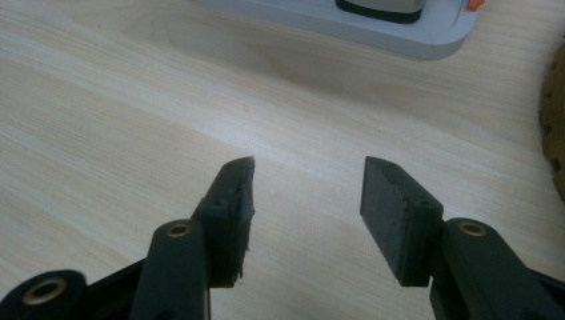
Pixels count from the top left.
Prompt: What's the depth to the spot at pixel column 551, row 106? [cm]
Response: 14cm

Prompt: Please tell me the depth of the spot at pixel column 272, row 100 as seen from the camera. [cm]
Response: 18cm

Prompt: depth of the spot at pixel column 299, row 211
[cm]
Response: 15cm

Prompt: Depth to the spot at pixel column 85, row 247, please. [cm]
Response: 16cm

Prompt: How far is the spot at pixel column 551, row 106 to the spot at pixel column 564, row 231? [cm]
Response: 6cm

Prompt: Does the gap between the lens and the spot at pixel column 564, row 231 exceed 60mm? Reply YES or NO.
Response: YES

